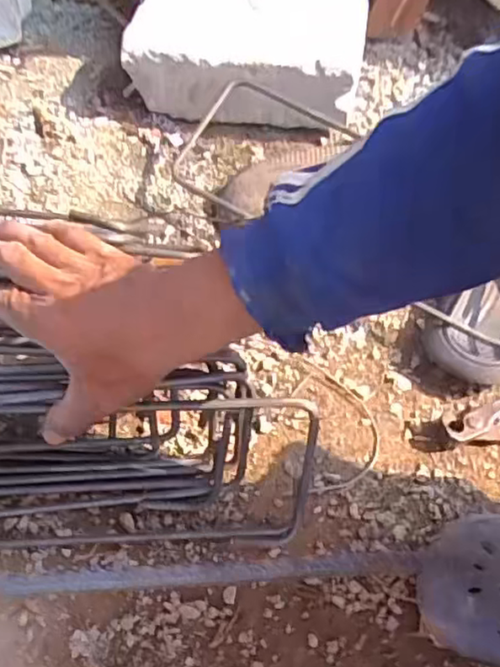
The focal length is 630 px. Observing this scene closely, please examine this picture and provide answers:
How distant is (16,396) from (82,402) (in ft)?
0.175

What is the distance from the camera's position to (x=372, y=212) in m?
0.319

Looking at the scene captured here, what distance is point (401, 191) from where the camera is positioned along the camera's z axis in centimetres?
31.6

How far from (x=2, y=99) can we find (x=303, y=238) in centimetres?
52.1

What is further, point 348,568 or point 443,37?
point 443,37

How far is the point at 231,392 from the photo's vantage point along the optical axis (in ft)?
1.366

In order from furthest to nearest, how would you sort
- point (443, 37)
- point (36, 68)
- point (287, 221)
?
1. point (443, 37)
2. point (36, 68)
3. point (287, 221)

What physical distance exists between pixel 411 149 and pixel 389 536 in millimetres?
292

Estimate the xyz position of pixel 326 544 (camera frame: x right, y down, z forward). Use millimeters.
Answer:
(58, 163, 473)

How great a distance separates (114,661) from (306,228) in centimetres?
31.7

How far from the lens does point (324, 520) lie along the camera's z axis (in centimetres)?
48.6

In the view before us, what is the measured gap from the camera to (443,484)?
0.517 meters

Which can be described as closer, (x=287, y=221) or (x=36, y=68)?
(x=287, y=221)

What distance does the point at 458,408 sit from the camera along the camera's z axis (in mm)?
562

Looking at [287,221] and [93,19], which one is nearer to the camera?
[287,221]

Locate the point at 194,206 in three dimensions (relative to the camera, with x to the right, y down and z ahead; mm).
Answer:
(-59, -123, 661)

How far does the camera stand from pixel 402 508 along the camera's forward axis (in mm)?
499

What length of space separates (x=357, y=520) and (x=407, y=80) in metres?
0.547

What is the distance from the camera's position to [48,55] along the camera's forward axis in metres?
0.749

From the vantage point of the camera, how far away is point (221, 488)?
0.491 m

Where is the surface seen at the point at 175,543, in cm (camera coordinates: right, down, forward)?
(-5.7, 16.3, 46.2)

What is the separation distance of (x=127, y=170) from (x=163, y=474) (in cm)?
34.3

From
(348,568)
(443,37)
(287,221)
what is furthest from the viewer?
(443,37)
